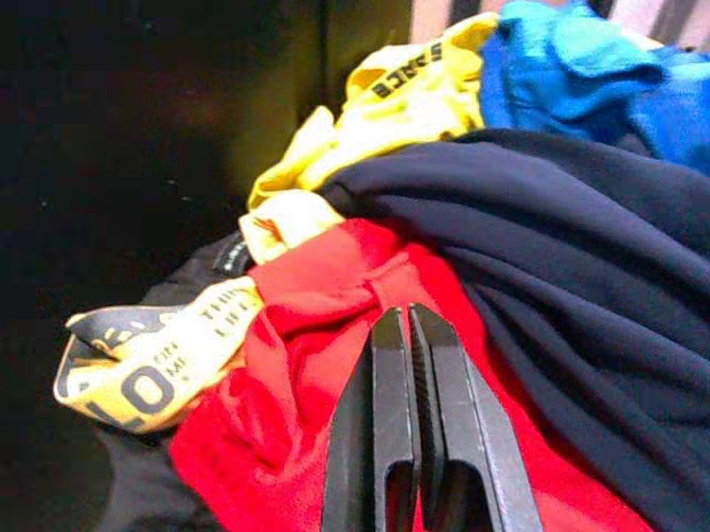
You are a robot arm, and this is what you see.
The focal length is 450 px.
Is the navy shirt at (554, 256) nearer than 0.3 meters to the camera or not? yes
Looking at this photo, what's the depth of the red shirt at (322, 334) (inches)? The red shirt at (322, 334) sits about 8.3 inches away.
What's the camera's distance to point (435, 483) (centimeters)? Maybe 6.9 centimeters.
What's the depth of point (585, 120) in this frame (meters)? It's 0.263 meters away.
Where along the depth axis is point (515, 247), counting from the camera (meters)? Close to 0.215 meters.
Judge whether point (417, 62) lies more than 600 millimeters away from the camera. no
